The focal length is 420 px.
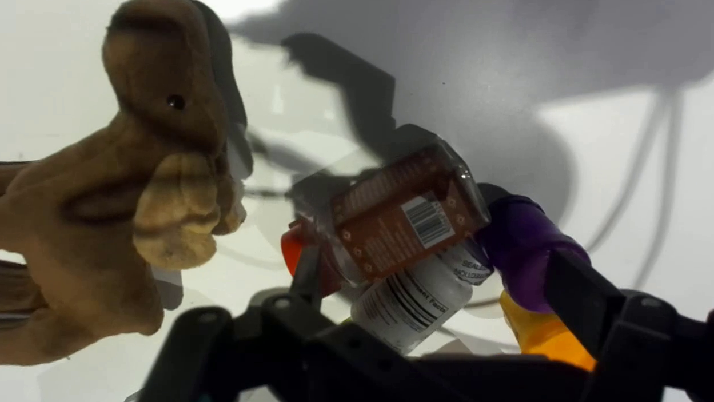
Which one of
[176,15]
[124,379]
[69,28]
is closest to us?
[176,15]

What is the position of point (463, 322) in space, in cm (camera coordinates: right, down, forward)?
(7.9, 9.0, 30.9)

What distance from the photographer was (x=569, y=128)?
0.796 ft

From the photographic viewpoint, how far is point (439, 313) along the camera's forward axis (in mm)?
236

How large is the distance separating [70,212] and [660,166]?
0.324m

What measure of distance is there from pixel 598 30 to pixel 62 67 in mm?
269

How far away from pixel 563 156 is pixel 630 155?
0.043 m

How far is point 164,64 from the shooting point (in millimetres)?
166

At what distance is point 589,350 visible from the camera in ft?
0.434

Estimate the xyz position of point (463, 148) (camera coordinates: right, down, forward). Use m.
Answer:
(0.062, -0.030, 0.243)

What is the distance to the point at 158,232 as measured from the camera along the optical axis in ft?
0.603

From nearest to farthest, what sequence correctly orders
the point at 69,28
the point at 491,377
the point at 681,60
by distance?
1. the point at 491,377
2. the point at 69,28
3. the point at 681,60

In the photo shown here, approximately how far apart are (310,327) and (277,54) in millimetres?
152

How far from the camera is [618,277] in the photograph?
303 mm

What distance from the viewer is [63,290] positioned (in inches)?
7.85

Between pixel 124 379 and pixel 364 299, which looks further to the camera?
pixel 124 379

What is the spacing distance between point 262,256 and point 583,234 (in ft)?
0.698

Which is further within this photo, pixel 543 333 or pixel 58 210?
pixel 543 333

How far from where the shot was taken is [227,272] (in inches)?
10.59

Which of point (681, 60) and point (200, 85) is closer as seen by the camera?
point (200, 85)

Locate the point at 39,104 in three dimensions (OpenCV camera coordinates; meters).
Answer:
(-0.160, -0.048, 0.213)

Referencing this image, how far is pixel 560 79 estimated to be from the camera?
228mm

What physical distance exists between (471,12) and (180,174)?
15.8 centimetres
